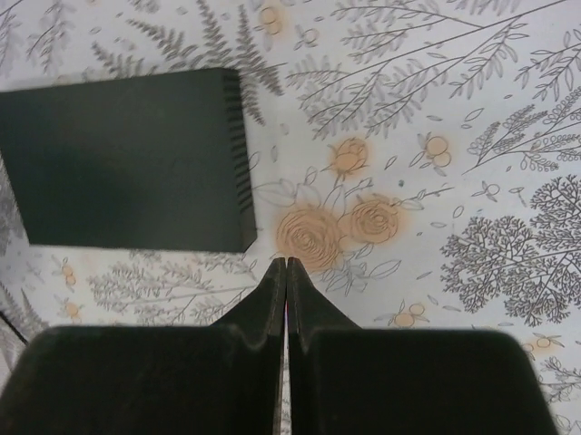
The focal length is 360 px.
[request] Can you tell how far point column 500, row 314 is from the camera in centimeters? Round it. Tell me briefly.
[reply] About 20 cm.
[request] Can you tell how far point column 459, row 126 is from the camera in centimeters? Round it. Tell me briefly.
[reply] About 18 cm.
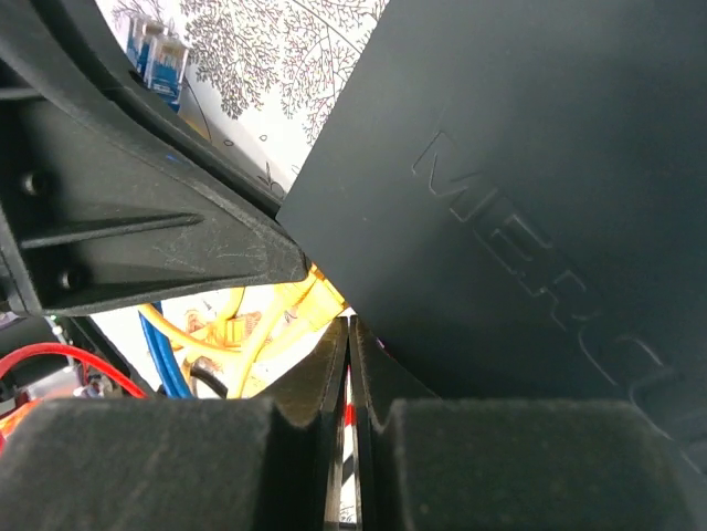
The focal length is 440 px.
[request] Can you tell how far point column 497, row 107 is from the camera in centimeters? Round it. Tell me briefly.
[reply] About 8 cm.
[request] Can you tell how far point column 48, row 260 is from the camera in centimeters? Round it. Tell me briefly.
[reply] About 12 cm.
